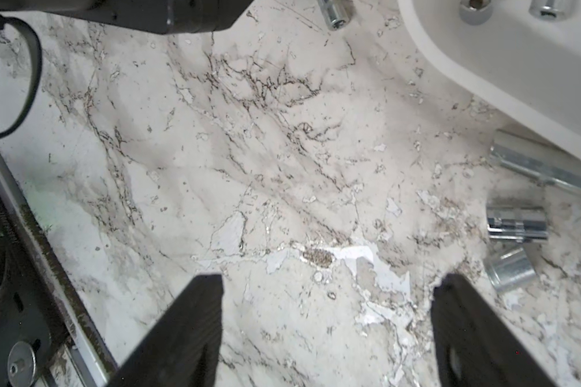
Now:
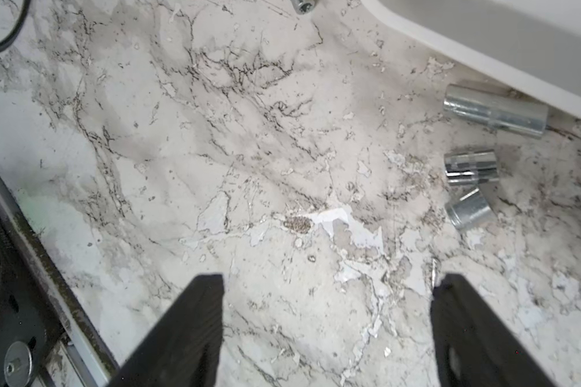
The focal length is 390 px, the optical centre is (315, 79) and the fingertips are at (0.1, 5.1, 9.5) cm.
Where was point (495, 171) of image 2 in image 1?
[543, 231]
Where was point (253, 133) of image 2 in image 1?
[274, 153]
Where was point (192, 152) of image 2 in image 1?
[207, 166]
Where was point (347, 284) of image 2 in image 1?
[368, 328]
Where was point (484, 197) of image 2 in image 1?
[527, 257]
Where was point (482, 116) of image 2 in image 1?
[532, 170]
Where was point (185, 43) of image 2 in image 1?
[205, 47]
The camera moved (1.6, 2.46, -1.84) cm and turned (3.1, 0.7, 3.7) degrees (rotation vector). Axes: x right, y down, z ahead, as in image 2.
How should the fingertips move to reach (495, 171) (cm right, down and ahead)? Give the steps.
In image 1: (543, 231)
Lens distortion: small
Without the rotation = (543, 231) rotated by (-3.1, -0.7, -3.7) degrees = (552, 239)
Shift in y = 239 − 171 = 68 px
Pixels from centre = 239 − 79 = 160 px
Depth = (focal length × move down − pixels from centre × move ahead) ÷ shift = (390 × 2.46 − 160 × (-1.84)) ÷ 68 = (959.4 − (-294.4)) ÷ 68 = 1253.8 ÷ 68 = 18.4 cm
Right of the camera ≈ 8.5 cm
Down from the camera ≈ 4.1 cm
From the fingertips = (right, down, depth) − fingertips = (8.5, 4.1, 18.4) − (0.1, 5.1, 9.5) = (8.4, -1.0, 8.9) cm
Between the fingers? no
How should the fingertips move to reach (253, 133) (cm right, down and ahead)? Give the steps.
In image 1: (274, 153)
Lens distortion: small
Without the rotation = (274, 153) rotated by (-3.1, -0.7, -3.7) degrees = (274, 178)
Shift in y = 178 − 133 = 45 px
Pixels from centre = 178 − 79 = 99 px
Depth = (focal length × move down − pixels from centre × move ahead) ÷ shift = (390 × 2.46 − 99 × (-1.84)) ÷ 45 = (959.4 − (-182.16)) ÷ 45 = 1141.56 ÷ 45 = 25.4 cm
Right of the camera ≈ -4.1 cm
Down from the camera ≈ 3.2 cm
From the fingertips = (right, down, depth) − fingertips = (-4.1, 3.2, 25.4) − (0.1, 5.1, 9.5) = (-4.2, -1.9, 15.9) cm
Between the fingers? no
